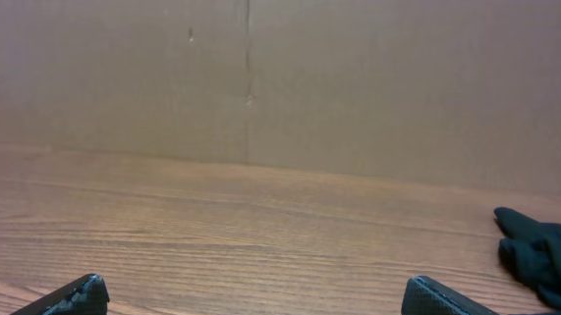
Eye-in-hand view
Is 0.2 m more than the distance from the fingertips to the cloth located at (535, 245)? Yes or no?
No.
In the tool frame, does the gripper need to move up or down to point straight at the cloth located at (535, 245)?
Down.
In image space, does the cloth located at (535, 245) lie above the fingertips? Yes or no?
Yes.
